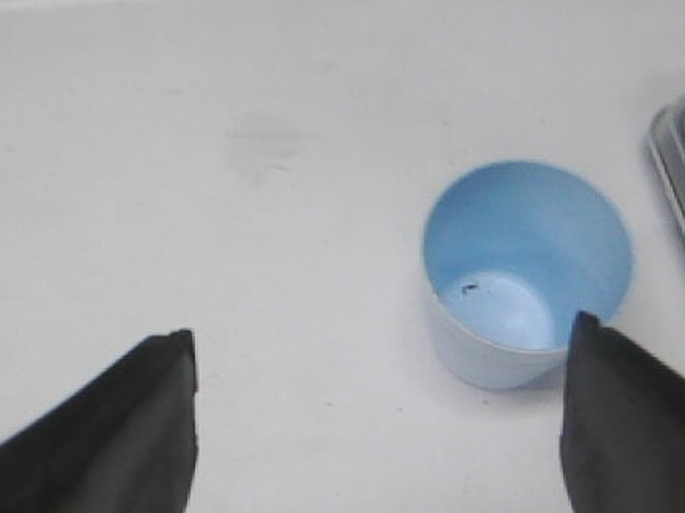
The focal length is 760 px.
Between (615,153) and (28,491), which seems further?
(615,153)

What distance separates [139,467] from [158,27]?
368 millimetres

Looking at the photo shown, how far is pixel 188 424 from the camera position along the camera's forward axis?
4.59 inches

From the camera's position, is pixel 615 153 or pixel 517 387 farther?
pixel 615 153

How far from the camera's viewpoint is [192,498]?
0.31 m

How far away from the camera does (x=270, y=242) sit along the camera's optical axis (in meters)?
0.36

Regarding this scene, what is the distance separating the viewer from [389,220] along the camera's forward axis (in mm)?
366

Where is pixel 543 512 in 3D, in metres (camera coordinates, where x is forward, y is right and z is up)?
(0.306, 0.079, -0.100)

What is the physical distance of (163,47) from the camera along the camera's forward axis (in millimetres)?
416

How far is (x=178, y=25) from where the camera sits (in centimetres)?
42.3

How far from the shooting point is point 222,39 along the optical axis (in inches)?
16.44

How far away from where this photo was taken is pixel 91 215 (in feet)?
1.22

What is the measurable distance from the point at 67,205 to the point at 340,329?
0.15 metres

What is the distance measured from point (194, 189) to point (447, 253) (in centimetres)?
13.1

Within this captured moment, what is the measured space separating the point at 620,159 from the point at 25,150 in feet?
0.97

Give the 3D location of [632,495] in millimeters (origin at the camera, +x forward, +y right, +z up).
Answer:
(96, 36, -29)

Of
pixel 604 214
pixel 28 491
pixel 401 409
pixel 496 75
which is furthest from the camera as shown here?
pixel 496 75

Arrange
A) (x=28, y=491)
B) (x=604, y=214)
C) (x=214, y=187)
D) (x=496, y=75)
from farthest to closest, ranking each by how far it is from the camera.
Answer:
(x=496, y=75), (x=214, y=187), (x=604, y=214), (x=28, y=491)

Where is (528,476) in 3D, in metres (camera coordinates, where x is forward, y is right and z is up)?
(0.312, 0.075, -0.088)

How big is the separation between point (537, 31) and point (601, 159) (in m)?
0.09

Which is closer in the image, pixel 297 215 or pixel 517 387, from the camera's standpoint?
pixel 517 387

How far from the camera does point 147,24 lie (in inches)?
16.71

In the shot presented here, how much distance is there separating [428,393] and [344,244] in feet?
0.26
